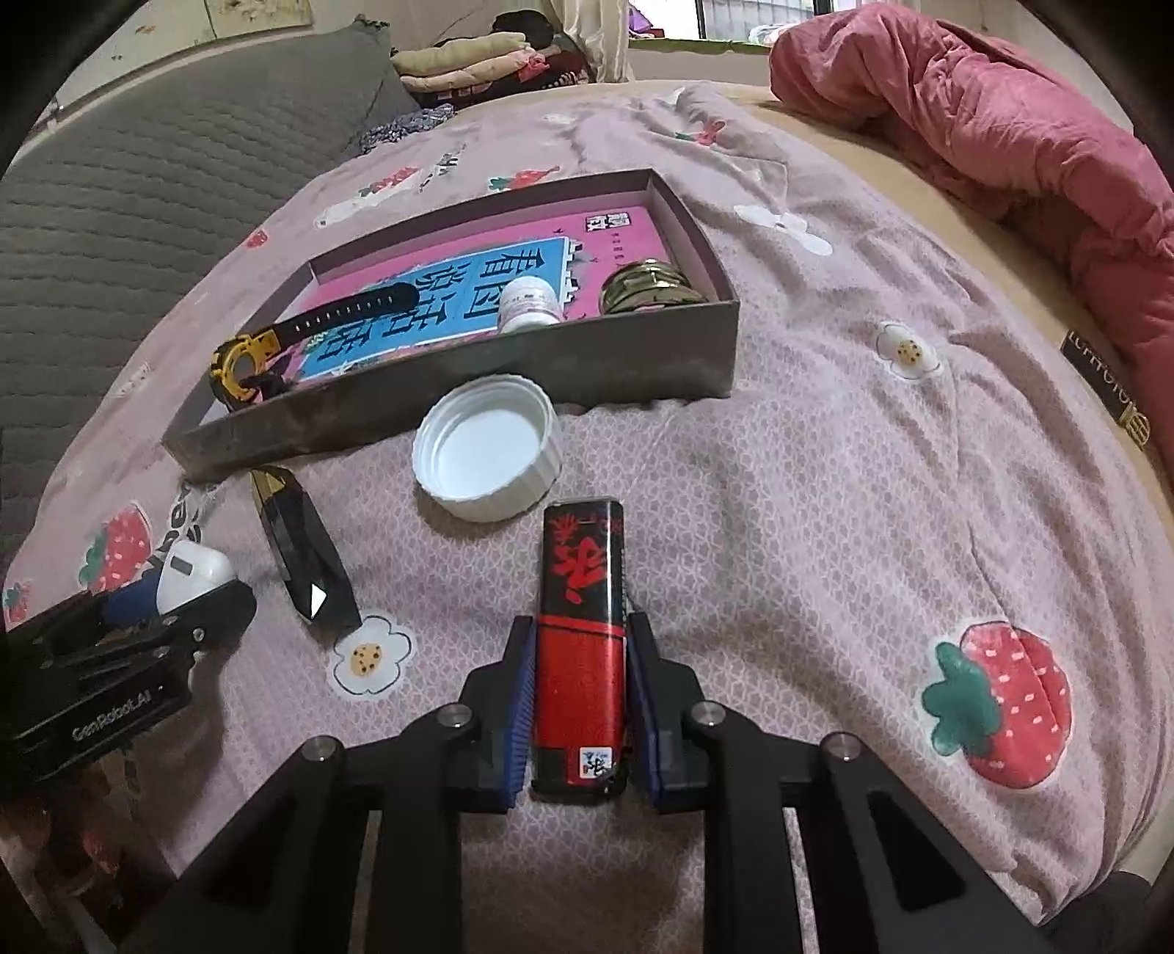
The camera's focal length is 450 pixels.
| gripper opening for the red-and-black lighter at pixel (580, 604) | 2.2 centimeters |
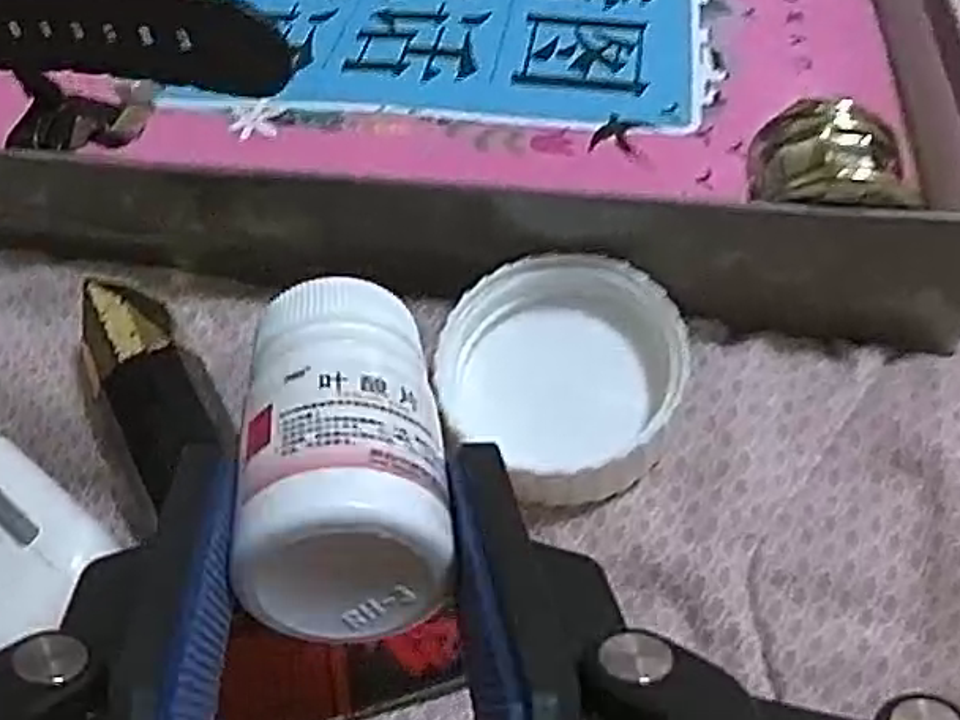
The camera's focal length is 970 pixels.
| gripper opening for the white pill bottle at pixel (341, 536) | 2.4 centimeters |
